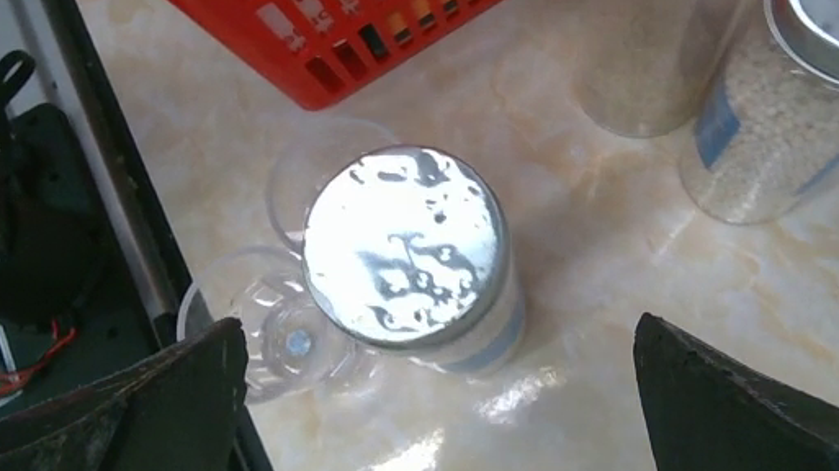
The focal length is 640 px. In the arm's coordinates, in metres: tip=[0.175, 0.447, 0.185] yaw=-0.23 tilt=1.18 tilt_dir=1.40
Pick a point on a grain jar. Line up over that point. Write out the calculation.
Grain jar: at (406, 236)
Spot straight below the gripper: (457, 349)
Offset right in the image: about -0.013 m
Offset up in the image: about 0.029 m
Image right, in the arm's axes = (cos(yaw), sin(yaw)) = (cos(-0.23), sin(-0.23)) = (0.974, -0.228)
Image up, in the arm's axes = (-sin(yaw), cos(yaw)) = (0.228, 0.974)
Move = offset right * image right + offset up * image up = -0.013 * (0.974, -0.228) + 0.029 * (0.228, 0.974) = (-0.006, 0.031) m
Goal = tip + move = (0.175, 0.447) + (-0.006, 0.031) = (0.169, 0.478) m
Length of the move = sqrt((-0.006)^2 + 0.031^2) = 0.032 m
Lined up to begin with (within 0.02 m)? 0.032 >= 0.02, so no
